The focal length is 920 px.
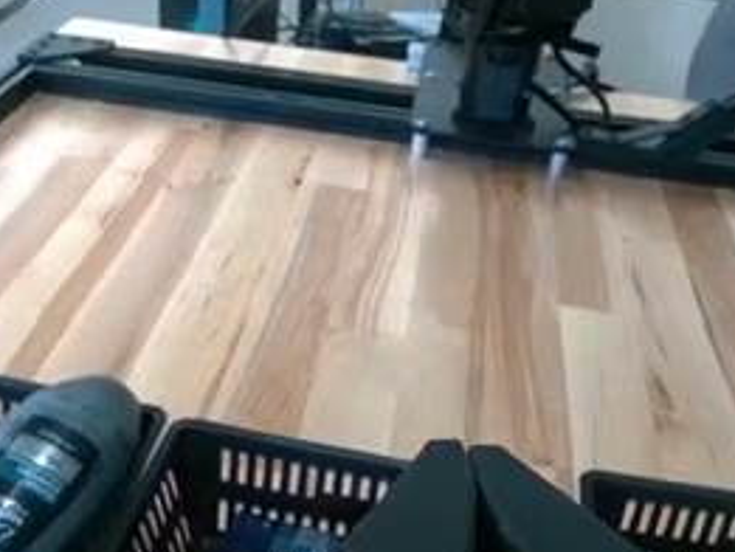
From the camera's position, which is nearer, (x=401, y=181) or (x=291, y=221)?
(x=291, y=221)

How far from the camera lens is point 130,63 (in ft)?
2.60

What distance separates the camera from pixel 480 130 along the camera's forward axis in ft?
2.41

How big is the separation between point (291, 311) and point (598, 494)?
0.23 metres

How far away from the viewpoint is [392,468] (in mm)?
348

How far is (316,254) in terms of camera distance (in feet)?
1.93

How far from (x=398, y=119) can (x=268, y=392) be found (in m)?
0.34

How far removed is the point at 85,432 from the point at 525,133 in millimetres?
501

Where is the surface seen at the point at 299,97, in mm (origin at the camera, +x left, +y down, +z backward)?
(56, -146, -768)

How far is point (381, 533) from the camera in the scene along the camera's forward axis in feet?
0.26

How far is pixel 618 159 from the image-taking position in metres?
0.74

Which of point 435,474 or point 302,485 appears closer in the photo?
point 435,474

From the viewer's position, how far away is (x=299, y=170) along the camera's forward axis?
2.270ft

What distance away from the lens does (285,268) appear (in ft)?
1.88

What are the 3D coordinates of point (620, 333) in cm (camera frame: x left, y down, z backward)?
(-15.2, 3.5, -54.4)

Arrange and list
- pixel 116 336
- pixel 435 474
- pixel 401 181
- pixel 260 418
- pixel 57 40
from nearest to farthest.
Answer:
pixel 435 474
pixel 260 418
pixel 116 336
pixel 401 181
pixel 57 40

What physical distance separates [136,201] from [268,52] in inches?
12.60

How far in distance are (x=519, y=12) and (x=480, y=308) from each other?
0.23 m

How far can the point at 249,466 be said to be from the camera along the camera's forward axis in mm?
360

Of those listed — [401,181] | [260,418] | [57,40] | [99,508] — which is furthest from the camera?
[57,40]

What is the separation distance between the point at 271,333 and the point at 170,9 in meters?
2.08

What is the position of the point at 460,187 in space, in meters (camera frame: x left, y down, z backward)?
(-0.070, -0.066, -0.694)

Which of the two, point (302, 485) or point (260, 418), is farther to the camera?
point (260, 418)
